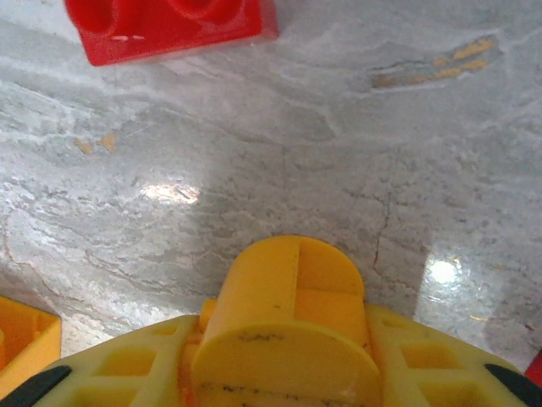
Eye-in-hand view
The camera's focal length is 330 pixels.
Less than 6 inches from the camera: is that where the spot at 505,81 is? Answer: yes
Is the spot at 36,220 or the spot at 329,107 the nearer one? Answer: the spot at 329,107
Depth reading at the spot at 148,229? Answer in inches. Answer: roughly 3.7 inches
